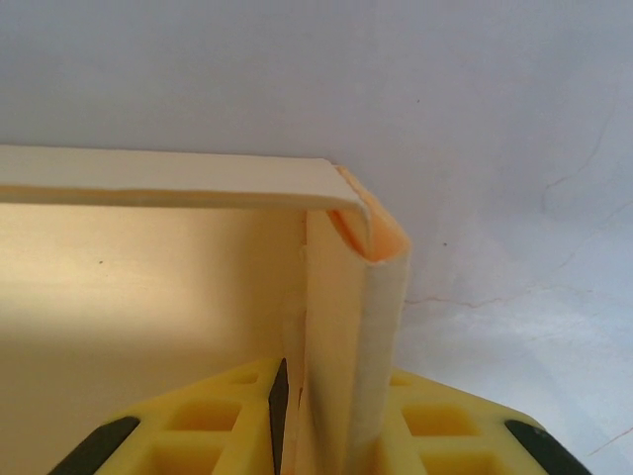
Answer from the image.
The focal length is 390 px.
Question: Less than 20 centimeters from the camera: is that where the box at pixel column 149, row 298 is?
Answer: yes

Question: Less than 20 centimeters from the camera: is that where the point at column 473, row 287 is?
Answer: yes

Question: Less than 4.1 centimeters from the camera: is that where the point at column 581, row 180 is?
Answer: no

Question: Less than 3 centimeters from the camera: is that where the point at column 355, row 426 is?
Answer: no

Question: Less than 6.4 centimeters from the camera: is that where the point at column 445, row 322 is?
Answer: no

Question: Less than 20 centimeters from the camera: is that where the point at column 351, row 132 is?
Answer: yes

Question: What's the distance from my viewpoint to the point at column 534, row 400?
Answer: 12.1 centimeters

